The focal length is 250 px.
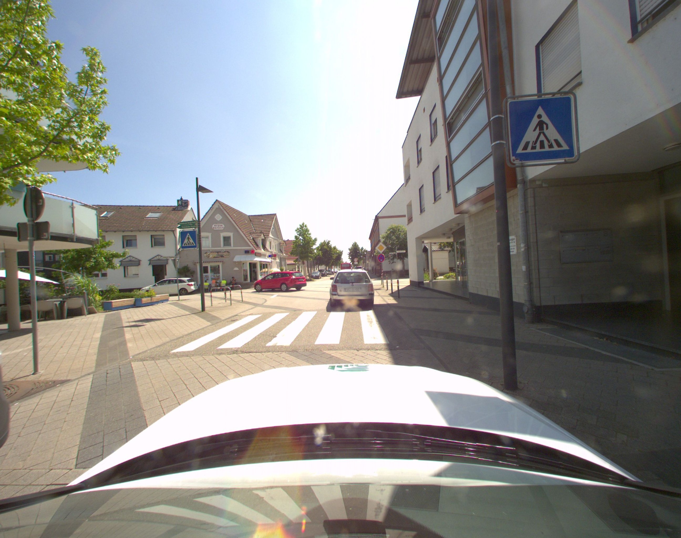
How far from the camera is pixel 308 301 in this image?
11.9m

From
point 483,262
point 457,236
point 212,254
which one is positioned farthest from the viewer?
point 212,254

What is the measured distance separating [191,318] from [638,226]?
12893 mm

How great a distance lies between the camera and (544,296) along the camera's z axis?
5720mm

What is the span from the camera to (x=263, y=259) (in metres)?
29.5

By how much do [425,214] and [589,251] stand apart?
854 cm

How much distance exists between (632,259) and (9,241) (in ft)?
53.1

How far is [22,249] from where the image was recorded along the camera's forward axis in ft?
26.8

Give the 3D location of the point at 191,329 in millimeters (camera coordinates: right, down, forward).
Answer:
(-4423, 1756, 7316)

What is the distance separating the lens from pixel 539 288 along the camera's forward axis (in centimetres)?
571

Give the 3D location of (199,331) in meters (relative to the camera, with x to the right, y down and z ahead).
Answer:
(-4.03, 1.75, 7.02)

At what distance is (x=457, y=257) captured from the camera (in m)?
14.2

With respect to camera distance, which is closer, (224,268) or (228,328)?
(228,328)

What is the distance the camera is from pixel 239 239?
27.2 metres

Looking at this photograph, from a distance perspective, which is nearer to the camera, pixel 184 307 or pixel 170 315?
pixel 170 315

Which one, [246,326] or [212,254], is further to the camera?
[212,254]

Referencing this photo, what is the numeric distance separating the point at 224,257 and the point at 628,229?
28424 mm

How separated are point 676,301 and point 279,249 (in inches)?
1415

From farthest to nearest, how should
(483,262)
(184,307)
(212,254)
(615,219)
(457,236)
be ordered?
1. (212,254)
2. (457,236)
3. (184,307)
4. (483,262)
5. (615,219)

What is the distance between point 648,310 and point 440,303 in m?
4.97

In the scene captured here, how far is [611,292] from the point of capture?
567 centimetres

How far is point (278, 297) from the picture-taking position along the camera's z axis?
14.8 m

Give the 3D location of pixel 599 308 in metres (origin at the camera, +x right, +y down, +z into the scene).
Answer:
(5.63, 0.89, 5.64)
